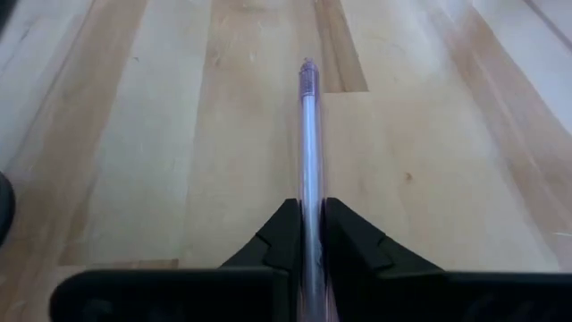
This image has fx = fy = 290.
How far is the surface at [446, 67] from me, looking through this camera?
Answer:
10.3 centimeters.
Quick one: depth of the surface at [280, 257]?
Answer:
6.4 centimeters.
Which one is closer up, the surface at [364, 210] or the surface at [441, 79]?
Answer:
The surface at [364, 210].
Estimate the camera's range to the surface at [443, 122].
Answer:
9.2 centimeters.
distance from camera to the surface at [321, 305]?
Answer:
7.9 centimeters.
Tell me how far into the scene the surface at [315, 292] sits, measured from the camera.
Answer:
7.9 centimeters.
